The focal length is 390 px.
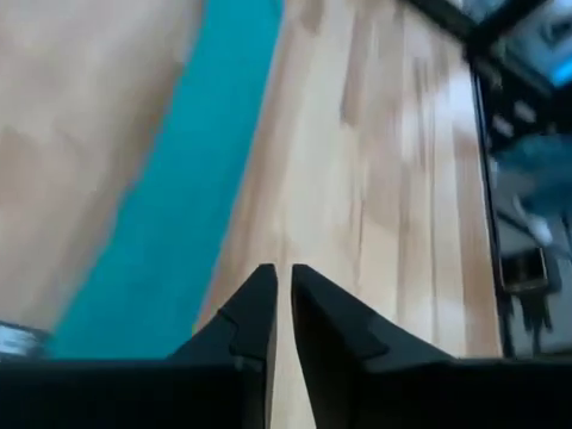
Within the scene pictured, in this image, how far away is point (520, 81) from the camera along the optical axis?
76.1cm

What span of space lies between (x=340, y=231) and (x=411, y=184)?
0.460ft

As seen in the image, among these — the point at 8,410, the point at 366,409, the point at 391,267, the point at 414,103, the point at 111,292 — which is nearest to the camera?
the point at 8,410

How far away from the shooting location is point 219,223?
0.974ft

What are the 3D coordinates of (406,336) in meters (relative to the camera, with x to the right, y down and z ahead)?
(0.021, 0.021, 0.068)

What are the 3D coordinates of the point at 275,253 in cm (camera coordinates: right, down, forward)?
(-0.9, 3.2, 31.5)

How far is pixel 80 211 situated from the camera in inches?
9.59

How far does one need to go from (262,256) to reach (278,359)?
3.06 inches

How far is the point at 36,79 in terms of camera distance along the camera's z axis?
26.5 cm

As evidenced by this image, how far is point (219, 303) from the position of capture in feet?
0.889

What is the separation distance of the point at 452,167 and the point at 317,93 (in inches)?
8.31

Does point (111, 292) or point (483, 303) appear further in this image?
point (483, 303)

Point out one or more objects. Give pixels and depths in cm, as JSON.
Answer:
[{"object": "towel", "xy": [185, 227], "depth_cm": 28.0}]

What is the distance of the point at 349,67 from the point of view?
49.2cm

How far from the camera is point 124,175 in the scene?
0.271 metres

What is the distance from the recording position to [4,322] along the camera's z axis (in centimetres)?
19.8

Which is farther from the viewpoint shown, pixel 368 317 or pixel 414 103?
pixel 414 103

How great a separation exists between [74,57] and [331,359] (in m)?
0.316
